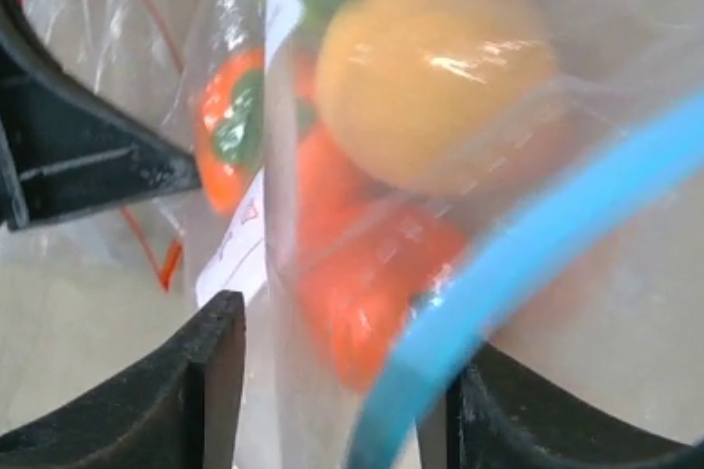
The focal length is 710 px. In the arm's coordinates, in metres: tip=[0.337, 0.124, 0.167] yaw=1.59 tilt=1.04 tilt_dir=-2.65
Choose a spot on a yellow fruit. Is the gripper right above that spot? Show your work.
Yellow fruit: at (460, 75)
Spot straight below the gripper: (573, 263)
Offset right in the image ≈ -0.014 m
Offset up in the image ≈ 0.062 m
Image right, in the arm's axes = (cos(yaw), sin(yaw)) = (cos(1.59), sin(1.59)) = (-0.019, 1.000)
Image up, in the arm's axes = (-sin(yaw), cos(yaw)) = (-1.000, -0.019)
Move = offset right · image right + offset up · image up = -0.014 · (-0.019, 1.000) + 0.062 · (-1.000, -0.019) = (-0.062, -0.015) m
New position = tip + move = (0.337, 0.124) + (-0.062, -0.015) = (0.275, 0.109) m
Distance to move = √((-0.062)² + (-0.015)²) = 0.064 m
Lined up (within 0.02 m)? 0.064 ≥ 0.02, so no
